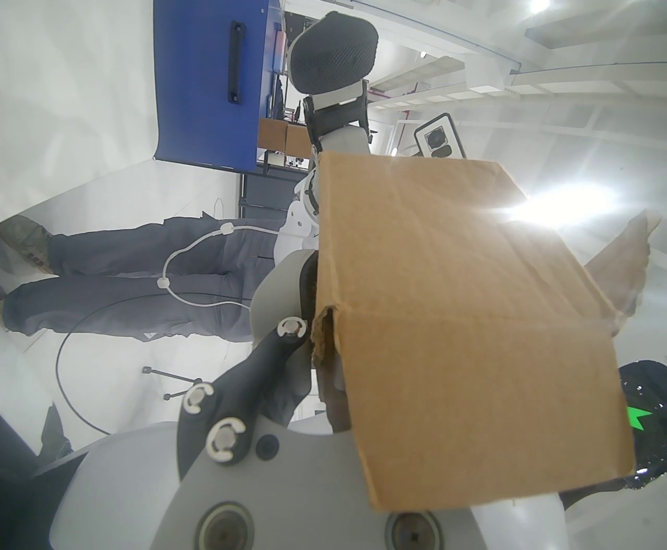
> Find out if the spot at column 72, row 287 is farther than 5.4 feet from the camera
no
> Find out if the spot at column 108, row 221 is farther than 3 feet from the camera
yes
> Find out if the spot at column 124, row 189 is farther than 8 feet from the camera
no
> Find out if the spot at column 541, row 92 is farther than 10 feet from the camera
yes
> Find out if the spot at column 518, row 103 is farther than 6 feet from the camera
yes
